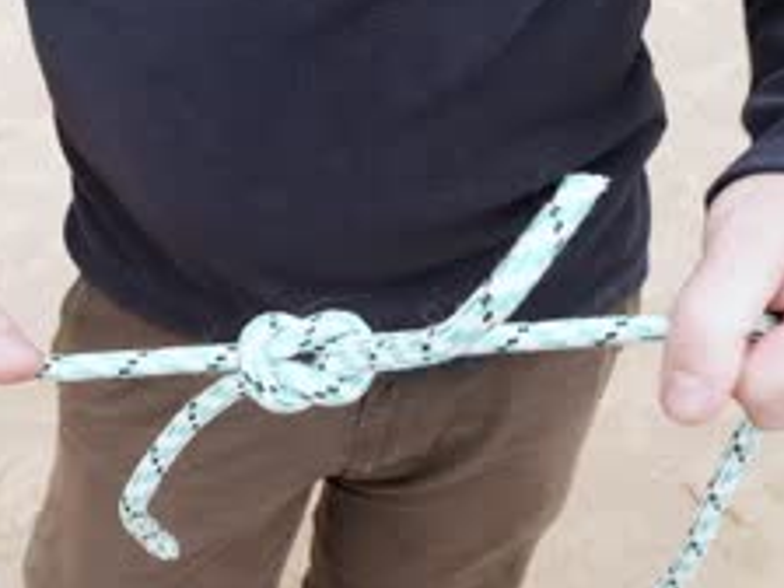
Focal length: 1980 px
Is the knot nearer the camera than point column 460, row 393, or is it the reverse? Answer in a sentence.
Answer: The knot sits closer.
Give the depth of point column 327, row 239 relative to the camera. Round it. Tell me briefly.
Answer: Maybe 101 centimeters.
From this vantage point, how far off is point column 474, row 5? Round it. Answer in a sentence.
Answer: It's 96 centimeters away.
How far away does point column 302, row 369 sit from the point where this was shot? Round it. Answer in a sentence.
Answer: I'd say 90 centimeters.
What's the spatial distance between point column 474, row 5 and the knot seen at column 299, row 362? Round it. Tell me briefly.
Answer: Looks like 20 centimeters.
